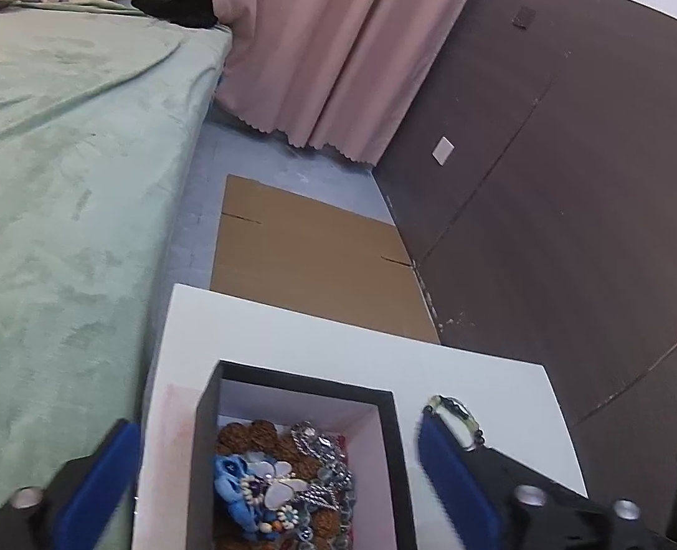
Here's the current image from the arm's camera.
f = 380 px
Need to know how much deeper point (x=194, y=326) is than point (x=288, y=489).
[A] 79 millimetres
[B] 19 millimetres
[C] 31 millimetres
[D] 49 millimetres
[A]
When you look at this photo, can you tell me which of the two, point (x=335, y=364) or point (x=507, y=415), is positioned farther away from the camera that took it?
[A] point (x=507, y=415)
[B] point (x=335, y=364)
[A]
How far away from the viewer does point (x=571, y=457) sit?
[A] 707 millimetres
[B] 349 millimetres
[B]
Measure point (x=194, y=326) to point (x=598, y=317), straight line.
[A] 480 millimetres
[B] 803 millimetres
[B]
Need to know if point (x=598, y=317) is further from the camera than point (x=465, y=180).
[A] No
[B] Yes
[A]
